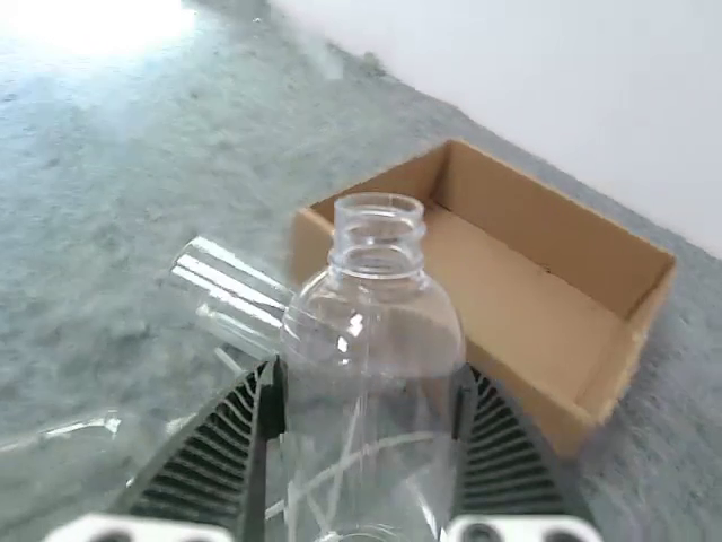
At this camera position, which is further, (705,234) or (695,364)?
(705,234)

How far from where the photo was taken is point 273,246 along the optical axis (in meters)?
0.297

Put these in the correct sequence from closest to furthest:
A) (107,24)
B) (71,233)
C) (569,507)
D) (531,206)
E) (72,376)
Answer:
(569,507) < (72,376) < (71,233) < (531,206) < (107,24)

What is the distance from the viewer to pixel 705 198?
0.385 meters

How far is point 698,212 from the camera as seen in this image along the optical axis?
39.2 centimetres

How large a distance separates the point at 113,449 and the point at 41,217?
0.152m

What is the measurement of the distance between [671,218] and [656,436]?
22.0 centimetres

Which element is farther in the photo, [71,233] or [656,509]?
[71,233]

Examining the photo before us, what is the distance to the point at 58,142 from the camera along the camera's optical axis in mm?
328

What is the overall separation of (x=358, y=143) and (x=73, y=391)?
0.912 ft

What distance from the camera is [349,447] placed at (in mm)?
119

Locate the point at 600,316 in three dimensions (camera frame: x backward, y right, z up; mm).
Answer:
(-316, 142, -28)

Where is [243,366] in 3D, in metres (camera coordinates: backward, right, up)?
(-0.232, -0.058, -0.043)

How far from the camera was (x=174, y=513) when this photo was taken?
7.9 centimetres

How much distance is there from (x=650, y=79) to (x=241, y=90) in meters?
0.323

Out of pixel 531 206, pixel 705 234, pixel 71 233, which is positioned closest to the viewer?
pixel 71 233

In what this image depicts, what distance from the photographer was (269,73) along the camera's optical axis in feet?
1.552

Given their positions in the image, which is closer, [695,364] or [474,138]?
[695,364]

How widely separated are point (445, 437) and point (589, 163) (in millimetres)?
377

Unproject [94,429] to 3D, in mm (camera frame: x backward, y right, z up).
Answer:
(-196, -107, -61)

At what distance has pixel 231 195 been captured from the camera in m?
0.326

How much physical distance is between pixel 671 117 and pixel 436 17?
0.222 m

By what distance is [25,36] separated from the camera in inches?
17.08
